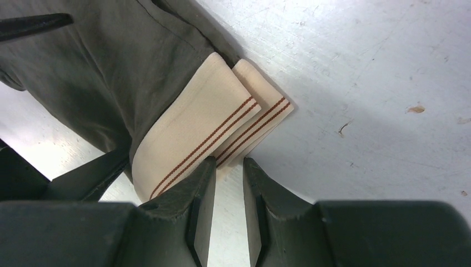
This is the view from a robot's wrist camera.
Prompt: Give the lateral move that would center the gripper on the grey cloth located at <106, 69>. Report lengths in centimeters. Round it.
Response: left 8cm

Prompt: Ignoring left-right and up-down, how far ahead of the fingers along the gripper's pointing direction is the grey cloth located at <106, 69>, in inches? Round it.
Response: about 2in

